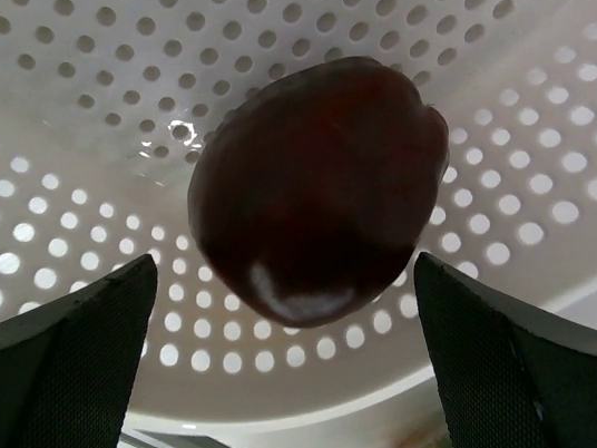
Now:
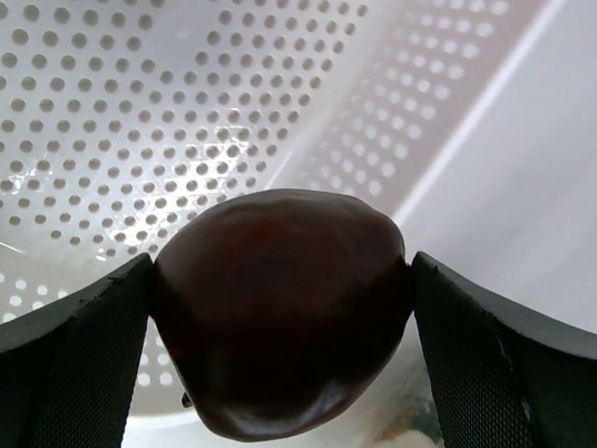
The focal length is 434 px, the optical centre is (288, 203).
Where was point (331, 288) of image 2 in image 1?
moved
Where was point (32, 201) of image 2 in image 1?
[58, 35]
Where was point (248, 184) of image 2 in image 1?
hidden
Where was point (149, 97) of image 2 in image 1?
out of view
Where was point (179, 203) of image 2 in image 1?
hidden
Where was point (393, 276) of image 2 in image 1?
moved
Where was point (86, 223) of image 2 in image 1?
[135, 96]
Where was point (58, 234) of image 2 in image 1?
[90, 102]
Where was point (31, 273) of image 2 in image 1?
[38, 152]
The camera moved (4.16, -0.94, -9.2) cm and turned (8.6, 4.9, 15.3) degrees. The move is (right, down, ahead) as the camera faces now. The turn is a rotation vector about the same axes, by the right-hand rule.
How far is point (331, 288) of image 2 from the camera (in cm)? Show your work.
In image 1: it moved, so can't triangulate
Depth ≈ 12.0 cm
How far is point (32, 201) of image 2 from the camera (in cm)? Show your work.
In image 1: (58, 35)
Lens distortion: small
Without the rotation = (58, 35) rotated by (-8.6, -4.9, -15.3) degrees = (-11, 170)
Parallax in x = -11 − 32 = -43 px
Pixels from centre = -11 − 288 = -299 px
Depth = (focal length × move right − pixels from centre × move ahead) / parallax = (434 × 4.16 − (-299) × (-9.2)) / (-43) = (1805.44 − 2750.8) / (-43) = -945.36 / (-43) = 22.0 cm
